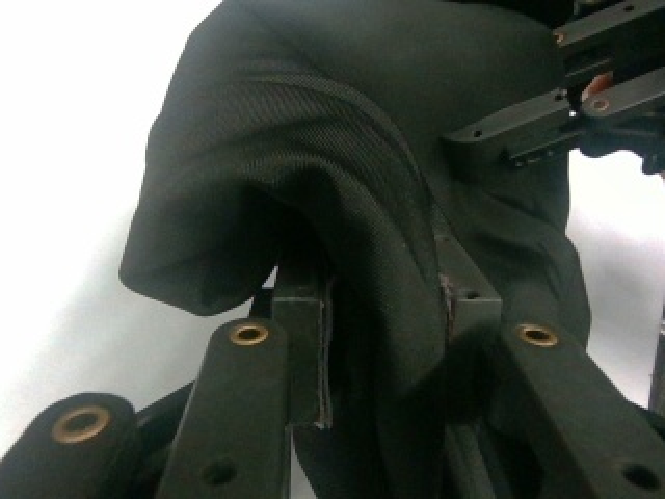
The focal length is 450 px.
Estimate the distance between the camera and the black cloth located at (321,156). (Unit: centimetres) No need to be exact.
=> Roughly 8 centimetres.
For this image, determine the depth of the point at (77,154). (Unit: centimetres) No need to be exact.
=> Roughly 23 centimetres.
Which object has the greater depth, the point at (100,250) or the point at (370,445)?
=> The point at (100,250).
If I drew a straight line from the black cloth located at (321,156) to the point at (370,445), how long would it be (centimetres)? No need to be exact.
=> Roughly 5 centimetres.
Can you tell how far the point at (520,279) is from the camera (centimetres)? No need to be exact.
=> Roughly 17 centimetres.
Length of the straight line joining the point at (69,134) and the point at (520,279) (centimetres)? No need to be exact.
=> Roughly 23 centimetres.
